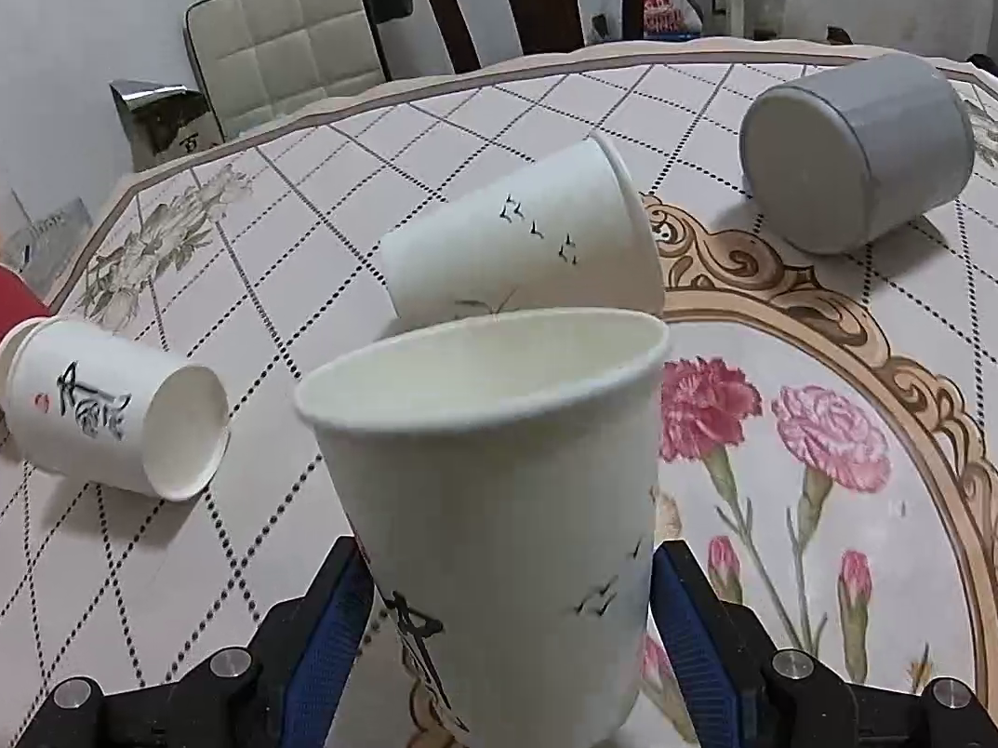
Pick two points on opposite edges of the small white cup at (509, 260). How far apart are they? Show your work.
True size ≈ 8.7 cm
Edges: (391, 298), (648, 216)
Apparent size = √((648 − 391)² + (298 − 216)²) = 270 px
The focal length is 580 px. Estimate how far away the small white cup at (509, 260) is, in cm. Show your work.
Distance from the camera = focal length × true size ÷ apparent size = 580 × 8.7 ÷ 270 = 18.7 cm
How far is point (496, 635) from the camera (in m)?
0.090
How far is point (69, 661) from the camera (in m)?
0.162
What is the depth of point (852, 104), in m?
0.171
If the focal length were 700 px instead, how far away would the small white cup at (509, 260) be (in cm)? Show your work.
Distance from the camera = focal length × true size ÷ apparent size = 700 × 8.7 ÷ 270 = 22.6 cm
